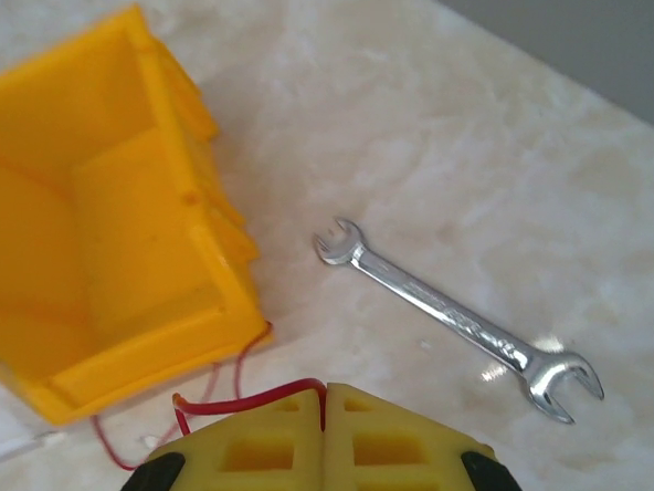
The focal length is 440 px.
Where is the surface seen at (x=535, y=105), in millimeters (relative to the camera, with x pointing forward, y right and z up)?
(237, 113, 76)

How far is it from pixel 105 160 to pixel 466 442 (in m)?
0.29

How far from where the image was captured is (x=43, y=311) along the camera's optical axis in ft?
0.73

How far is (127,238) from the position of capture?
0.27m

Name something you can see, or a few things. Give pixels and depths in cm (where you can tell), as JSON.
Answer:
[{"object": "red cable", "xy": [249, 401]}, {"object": "yellow bin", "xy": [97, 227], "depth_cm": 27.4}]

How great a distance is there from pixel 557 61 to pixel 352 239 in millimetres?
145

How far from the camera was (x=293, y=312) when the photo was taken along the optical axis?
23.3 centimetres

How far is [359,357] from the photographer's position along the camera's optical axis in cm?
21.9

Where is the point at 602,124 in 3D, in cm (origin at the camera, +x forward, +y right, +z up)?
(22.6, 14.3, 6.3)

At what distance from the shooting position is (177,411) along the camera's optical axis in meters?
0.23

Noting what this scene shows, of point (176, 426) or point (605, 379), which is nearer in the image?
point (605, 379)

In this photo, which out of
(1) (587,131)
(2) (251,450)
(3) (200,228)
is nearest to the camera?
(2) (251,450)

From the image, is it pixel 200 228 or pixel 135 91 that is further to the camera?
pixel 135 91

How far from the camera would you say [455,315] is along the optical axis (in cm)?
21.2

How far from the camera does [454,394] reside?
20.4 centimetres

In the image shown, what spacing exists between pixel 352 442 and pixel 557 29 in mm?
231

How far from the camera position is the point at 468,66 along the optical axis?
0.25 meters

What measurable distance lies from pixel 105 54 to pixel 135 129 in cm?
6.1
